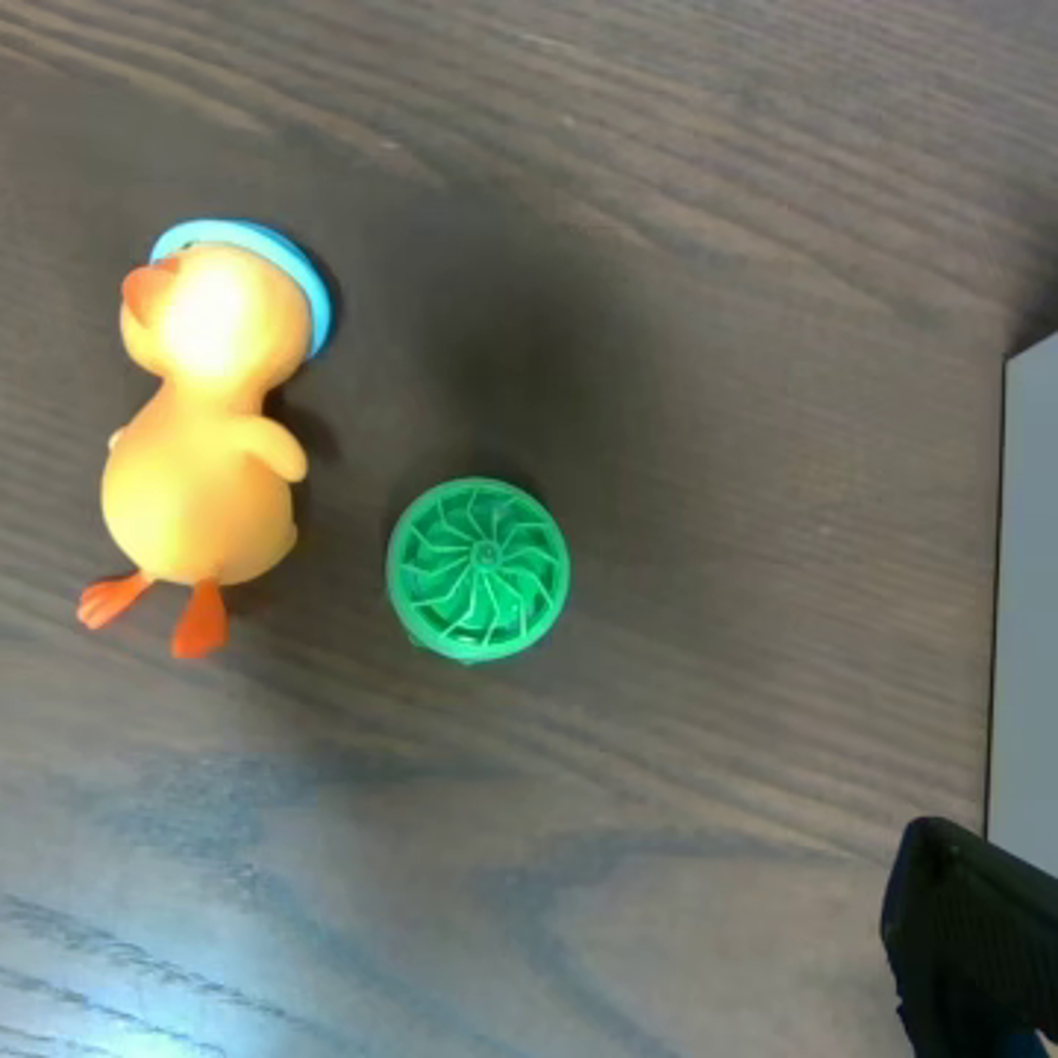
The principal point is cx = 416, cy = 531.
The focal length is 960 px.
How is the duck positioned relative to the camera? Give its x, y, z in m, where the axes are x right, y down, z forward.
(-0.052, -0.057, 0.255)
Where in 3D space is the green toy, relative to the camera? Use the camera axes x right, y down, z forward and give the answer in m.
(0.017, 0.004, 0.265)
